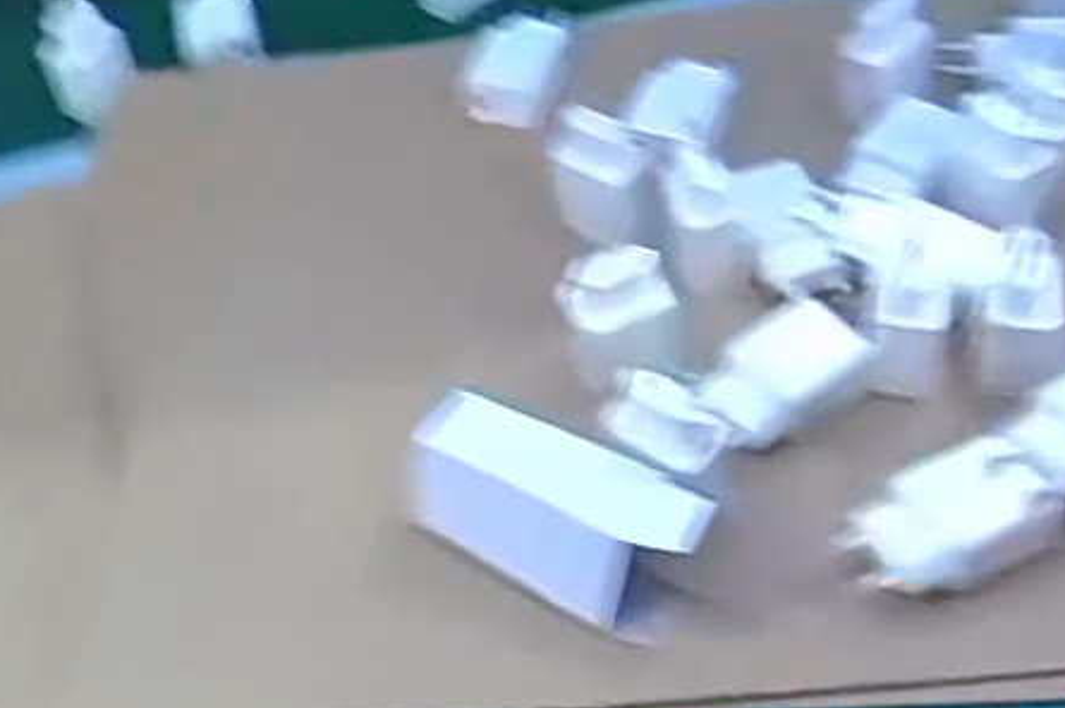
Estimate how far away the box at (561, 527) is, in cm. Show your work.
Opposite edges: (430, 411), (693, 554)
True span ~ 11.2 cm
Span in the image = sqrt((693 - 430)**2 + (554 - 411)**2) = 299 px
Focal length ~ 1440 px
Distance = focal length * true span / span in the image = 1440 * 11.2 / 299 = 53.9 cm
